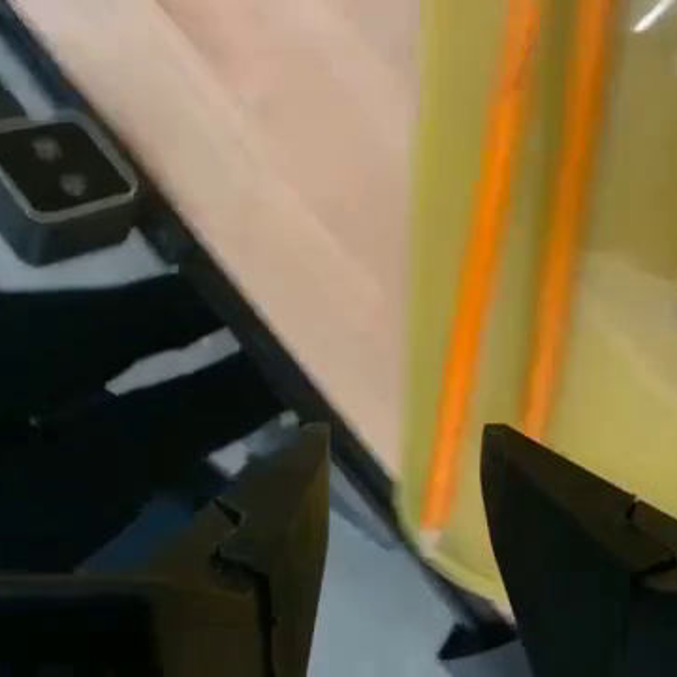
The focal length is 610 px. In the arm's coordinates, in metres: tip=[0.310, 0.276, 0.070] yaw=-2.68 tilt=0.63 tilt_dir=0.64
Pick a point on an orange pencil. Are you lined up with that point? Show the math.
Orange pencil: pixel (506, 113)
Where the gripper would land if lowered straight down: (552, 316)
Offset right in the picture ≈ -0.017 m
Offset up in the picture ≈ 0.050 m
Picture right, in the arm's axes = (cos(yaw), sin(yaw)) = (cos(-2.68), sin(-2.68)) = (-0.895, -0.445)
Picture up, in the arm's axes = (-sin(yaw), cos(yaw)) = (0.445, -0.895)
Move = offset right × picture right + offset up × picture up = -0.017 × (-0.895, -0.445) + 0.050 × (0.445, -0.895) = (0.037, -0.037) m
New position = tip + move = (0.310, 0.276) + (0.037, -0.037) = (0.347, 0.239) m
Length of the move = √(0.037² + (-0.037)²) = 0.052 m
Lined up (within 0.02 m)? 0.052 ≥ 0.02, so no
